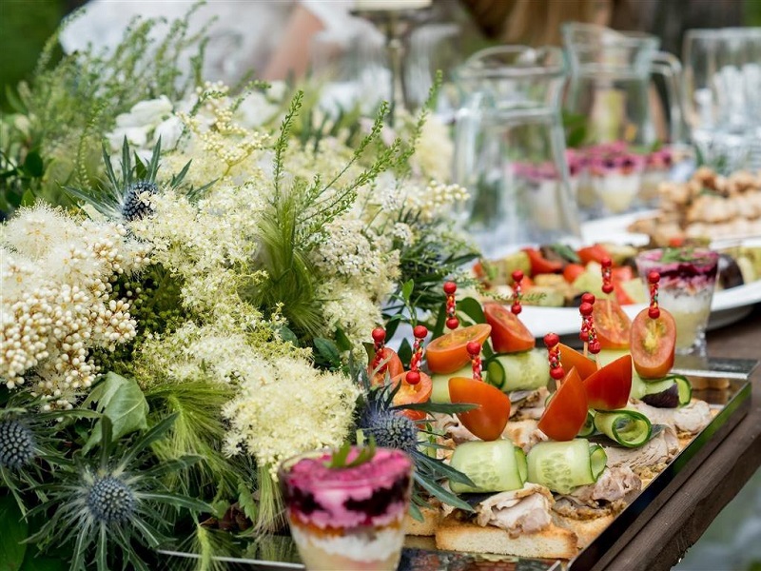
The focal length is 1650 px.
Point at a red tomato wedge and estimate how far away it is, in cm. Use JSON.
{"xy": [565, 409], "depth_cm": 91.3}
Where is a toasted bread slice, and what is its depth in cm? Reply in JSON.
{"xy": [504, 542], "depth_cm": 86.1}
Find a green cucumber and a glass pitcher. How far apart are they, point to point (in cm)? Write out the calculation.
Green cucumber: pixel (566, 464), depth ≈ 89.2 cm
Glass pitcher: pixel (514, 148), depth ≈ 158.5 cm
Gap in the image plane ≈ 23.0 cm
Depth gap = 158.5 - 89.2 = 69.3 cm
Total distance = √(gap in the image plane² + depth gap²) = √(23.0² + 69.3²) = 73.0 cm
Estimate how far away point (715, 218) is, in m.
1.718
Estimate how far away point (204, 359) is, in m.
0.892
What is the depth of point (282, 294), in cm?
97.9
